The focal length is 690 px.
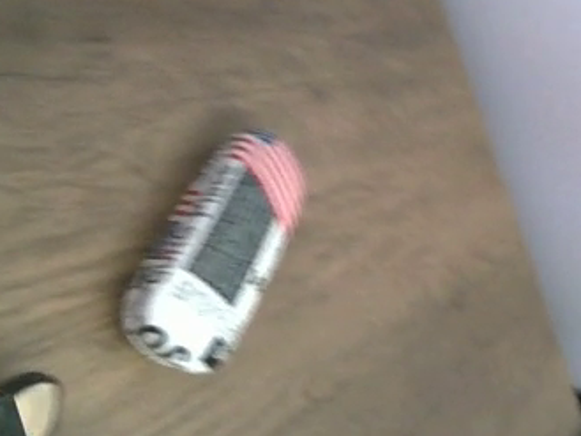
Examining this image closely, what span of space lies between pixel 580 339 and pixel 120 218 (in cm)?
59.3

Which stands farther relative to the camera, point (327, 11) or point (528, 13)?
point (528, 13)

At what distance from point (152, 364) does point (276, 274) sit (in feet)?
0.36

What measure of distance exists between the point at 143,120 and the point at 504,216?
0.43 metres

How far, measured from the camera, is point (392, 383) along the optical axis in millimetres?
522

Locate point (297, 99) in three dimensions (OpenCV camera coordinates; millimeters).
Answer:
(6, -89, 519)

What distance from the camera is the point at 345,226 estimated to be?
0.52 metres

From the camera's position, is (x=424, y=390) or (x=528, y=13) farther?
(x=528, y=13)

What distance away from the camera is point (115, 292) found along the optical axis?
14.92 inches

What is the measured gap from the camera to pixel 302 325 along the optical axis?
0.47 meters

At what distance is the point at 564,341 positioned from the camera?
0.79 metres

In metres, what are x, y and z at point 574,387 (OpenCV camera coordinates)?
(0.333, 0.198, 0.798)

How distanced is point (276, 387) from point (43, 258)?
0.550 feet

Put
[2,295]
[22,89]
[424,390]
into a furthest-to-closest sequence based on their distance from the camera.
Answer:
[424,390]
[22,89]
[2,295]

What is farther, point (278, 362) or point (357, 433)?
point (357, 433)

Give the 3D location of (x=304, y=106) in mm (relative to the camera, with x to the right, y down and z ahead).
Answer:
(11, -85, 524)

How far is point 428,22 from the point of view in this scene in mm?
691

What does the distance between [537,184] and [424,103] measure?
0.650 feet

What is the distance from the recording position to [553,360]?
0.71 m

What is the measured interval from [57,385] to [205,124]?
0.20 meters

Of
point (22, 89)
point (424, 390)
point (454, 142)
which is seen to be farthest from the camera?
point (454, 142)

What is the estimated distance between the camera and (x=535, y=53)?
2.364ft

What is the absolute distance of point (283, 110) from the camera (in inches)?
19.87
